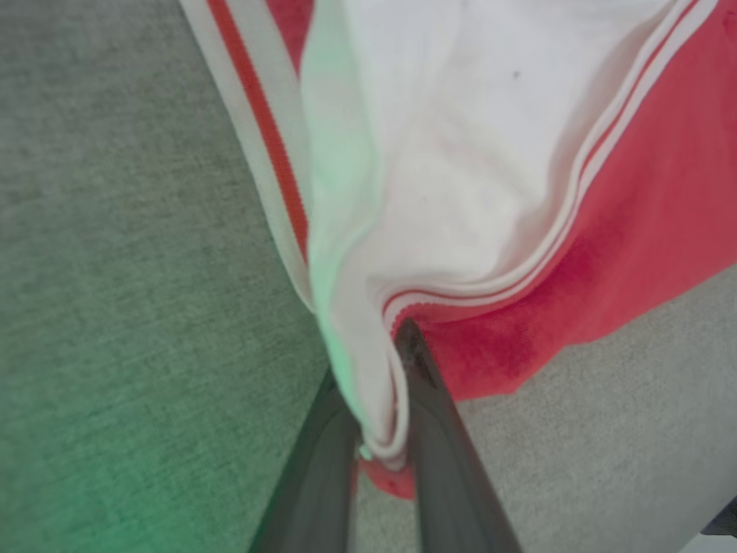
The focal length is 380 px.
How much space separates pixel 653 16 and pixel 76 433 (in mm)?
187

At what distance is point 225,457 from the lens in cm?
8.9

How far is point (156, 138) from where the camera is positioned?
0.251ft

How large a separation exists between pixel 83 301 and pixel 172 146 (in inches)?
1.39

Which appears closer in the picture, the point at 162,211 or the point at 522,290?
the point at 162,211

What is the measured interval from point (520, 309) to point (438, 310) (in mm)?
26

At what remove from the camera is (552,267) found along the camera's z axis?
107mm

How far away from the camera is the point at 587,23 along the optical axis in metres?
0.099

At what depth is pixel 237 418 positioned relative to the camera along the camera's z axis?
8.8 cm

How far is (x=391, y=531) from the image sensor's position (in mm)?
103

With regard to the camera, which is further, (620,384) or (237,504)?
(620,384)

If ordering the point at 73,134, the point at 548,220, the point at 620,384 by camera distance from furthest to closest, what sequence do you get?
the point at 620,384, the point at 548,220, the point at 73,134

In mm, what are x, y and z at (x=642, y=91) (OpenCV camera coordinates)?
(83, -56, 107)

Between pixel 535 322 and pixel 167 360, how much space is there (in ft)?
0.305

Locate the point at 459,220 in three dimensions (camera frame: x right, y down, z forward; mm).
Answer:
(22, -14, 93)

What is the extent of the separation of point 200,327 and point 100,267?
2.2 centimetres

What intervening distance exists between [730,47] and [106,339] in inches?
8.18

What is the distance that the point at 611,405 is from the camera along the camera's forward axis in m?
0.131

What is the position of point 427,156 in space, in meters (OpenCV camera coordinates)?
(0.014, -0.028, 0.089)

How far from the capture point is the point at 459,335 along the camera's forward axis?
103 mm

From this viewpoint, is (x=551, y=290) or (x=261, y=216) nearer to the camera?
(x=261, y=216)

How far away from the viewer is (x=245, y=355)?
87 mm

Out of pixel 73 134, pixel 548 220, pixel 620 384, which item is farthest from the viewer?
pixel 620 384
